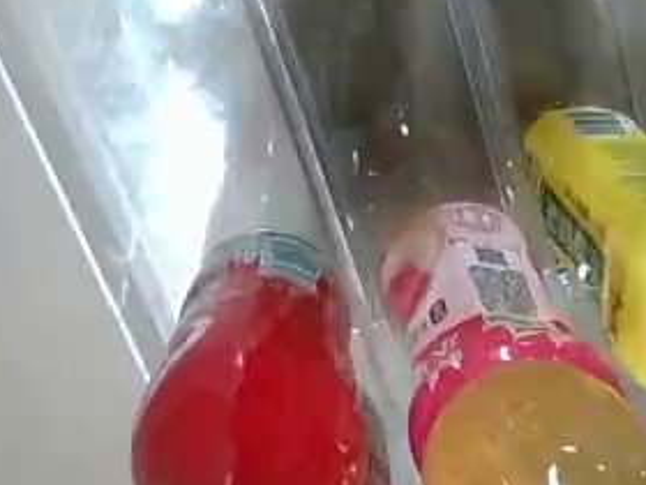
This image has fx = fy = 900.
### What's the straight distance from the cola bottle at pixel (x=248, y=430) over to the spot at (x=132, y=377)? (in cm) Reply in plain English.
Estimated: 34.9 centimeters.

### How far does the camera sit from the cola bottle at pixel (x=248, y=430)? (in cm) Reply in plain English.
Somewhere near 16.7 centimeters.

### More than 20 centimeters between the camera and the spot at (x=21, y=144)? (Y/N)
Y

### I want to know how far the spot at (x=508, y=174) is from the camera. (in cm) Reply in plain English.
The camera is 45.5 centimeters from the spot at (x=508, y=174).

### What's the distance from my viewpoint to the spot at (x=28, y=188)? (in cm) Reply in plain English.
Estimated at 45.7 centimeters.

### Which object lies further away from the lens, the spot at (x=591, y=370) or the spot at (x=344, y=77)? Reply in plain English.
The spot at (x=344, y=77) is deeper.

### In this picture, how far from the camera is the spot at (x=132, y=377)? (in cm) Reply in plain English.
I'd estimate 50.0 centimeters.

